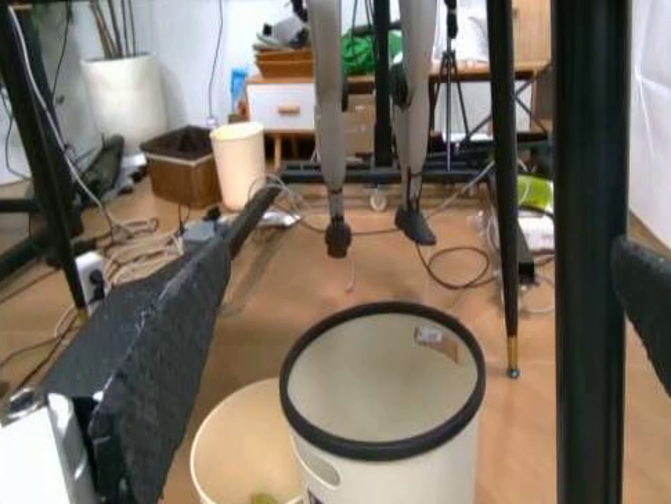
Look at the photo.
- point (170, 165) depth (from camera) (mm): 2259
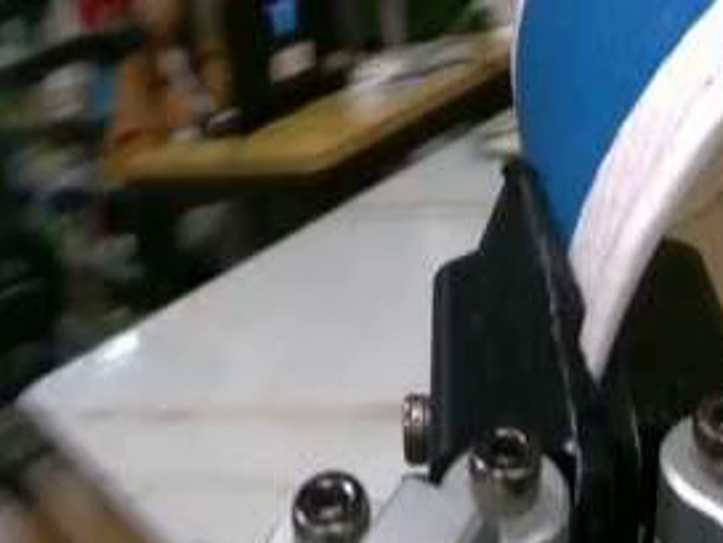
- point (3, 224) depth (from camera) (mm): 3591
